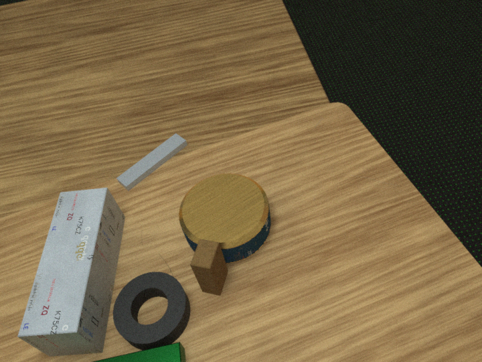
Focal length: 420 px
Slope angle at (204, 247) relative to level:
0 deg
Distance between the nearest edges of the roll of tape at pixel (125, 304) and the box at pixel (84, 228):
1.1 cm
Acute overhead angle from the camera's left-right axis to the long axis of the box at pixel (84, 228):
88 deg
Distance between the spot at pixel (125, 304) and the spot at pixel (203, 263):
8.2 cm
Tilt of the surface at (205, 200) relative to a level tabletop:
0 deg
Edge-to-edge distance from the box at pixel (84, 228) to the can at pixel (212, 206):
6.5 cm
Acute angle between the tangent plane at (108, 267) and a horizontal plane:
90 deg
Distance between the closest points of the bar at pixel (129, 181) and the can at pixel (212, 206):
7.5 cm
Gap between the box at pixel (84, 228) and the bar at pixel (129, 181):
3.5 cm
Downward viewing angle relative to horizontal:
51 deg
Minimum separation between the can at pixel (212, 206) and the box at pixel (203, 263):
0.4 cm
